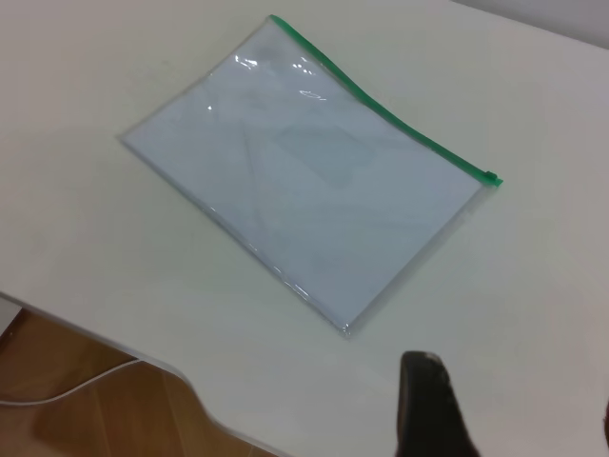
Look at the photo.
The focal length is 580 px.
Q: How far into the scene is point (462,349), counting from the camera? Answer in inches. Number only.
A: 17.9
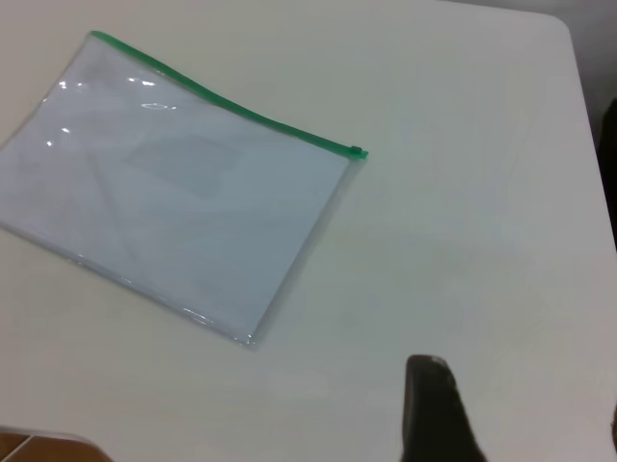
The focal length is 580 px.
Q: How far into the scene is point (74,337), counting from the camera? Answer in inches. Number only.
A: 17.5
